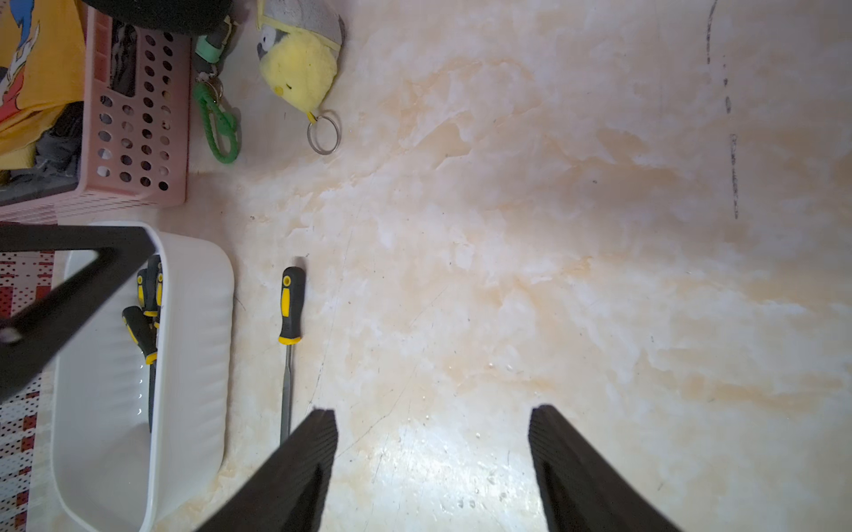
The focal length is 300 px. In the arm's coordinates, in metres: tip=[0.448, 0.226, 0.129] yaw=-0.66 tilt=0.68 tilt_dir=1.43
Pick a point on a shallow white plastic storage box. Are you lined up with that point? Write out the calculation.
Shallow white plastic storage box: at (128, 473)
Where the gripper would land if it went straight down: (493, 363)
Error right in the picture ~ -0.357 m
Error up in the picture ~ -0.124 m
Picture right, in the arm's axes = (cos(yaw), sin(yaw)) = (cos(-0.66), sin(-0.66)) = (0.790, -0.613)
Picture up, in the arm's axes = (-sin(yaw), cos(yaw)) = (0.613, 0.790)
Move = error right * picture right + error up * picture up = -0.357 * (0.790, -0.613) + (-0.124) * (0.613, 0.790) = (-0.358, 0.121) m
Target = tip + move = (0.448, 0.226) + (-0.358, 0.121) = (0.090, 0.347) m
Distance to move = sqrt((-0.358)**2 + 0.121**2) = 0.378 m
Lined up (within 0.02 m)? 0.378 >= 0.02, so no
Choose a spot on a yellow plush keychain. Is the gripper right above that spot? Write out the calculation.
Yellow plush keychain: at (300, 26)
Where the gripper would land if it went straight down: (493, 363)
Error right in the picture ~ -0.122 m
Error up in the picture ~ 0.221 m
Picture right, in the arm's axes = (cos(yaw), sin(yaw)) = (cos(-0.66), sin(-0.66)) = (0.790, -0.613)
Picture up, in the arm's axes = (-sin(yaw), cos(yaw)) = (0.613, 0.790)
Move = error right * picture right + error up * picture up = -0.122 * (0.790, -0.613) + 0.221 * (0.613, 0.790) = (0.039, 0.249) m
Target = tip + move = (0.448, 0.226) + (0.039, 0.249) = (0.487, 0.475) m
Distance to move = sqrt(0.039**2 + 0.249**2) = 0.252 m
Lined up (within 0.02 m)? 0.252 >= 0.02, so no
